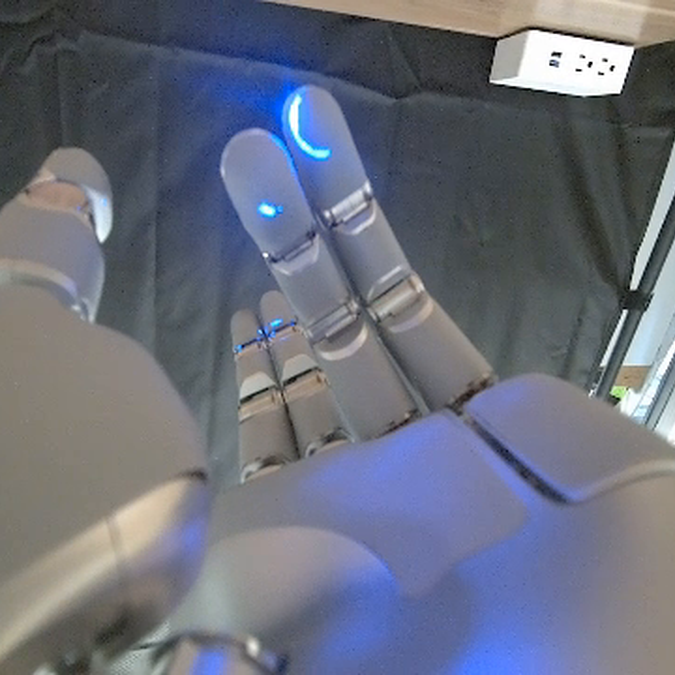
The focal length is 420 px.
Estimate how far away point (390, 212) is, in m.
0.575
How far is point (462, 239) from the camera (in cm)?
60.2
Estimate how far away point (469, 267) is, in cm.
61.6
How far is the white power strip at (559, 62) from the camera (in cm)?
48.7
